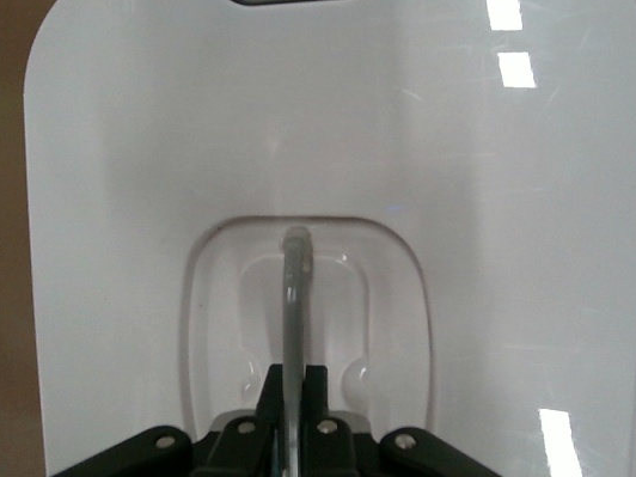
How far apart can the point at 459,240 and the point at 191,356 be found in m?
0.114

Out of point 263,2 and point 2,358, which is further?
point 2,358

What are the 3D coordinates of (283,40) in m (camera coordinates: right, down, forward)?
(-0.012, -0.071, 0.165)

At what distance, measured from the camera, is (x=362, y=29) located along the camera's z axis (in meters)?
0.161

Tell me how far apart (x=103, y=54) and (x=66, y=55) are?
1.4cm

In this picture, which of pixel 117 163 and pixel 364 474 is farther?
pixel 117 163

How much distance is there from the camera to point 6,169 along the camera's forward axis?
46.7cm

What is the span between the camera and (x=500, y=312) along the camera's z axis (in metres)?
0.162

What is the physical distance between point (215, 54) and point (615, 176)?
14.5 centimetres

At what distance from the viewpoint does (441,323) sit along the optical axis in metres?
0.167

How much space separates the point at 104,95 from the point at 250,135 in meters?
0.057

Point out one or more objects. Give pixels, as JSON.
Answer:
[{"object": "thin clear handle", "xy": [294, 300]}]

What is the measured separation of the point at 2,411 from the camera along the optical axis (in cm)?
52.8

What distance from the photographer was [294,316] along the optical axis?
0.154 meters

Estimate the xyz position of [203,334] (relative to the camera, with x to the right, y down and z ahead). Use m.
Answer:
(-0.045, 0.038, 0.185)

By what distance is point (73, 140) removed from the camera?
176 mm

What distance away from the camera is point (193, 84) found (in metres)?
0.171

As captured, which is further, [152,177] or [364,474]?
[152,177]
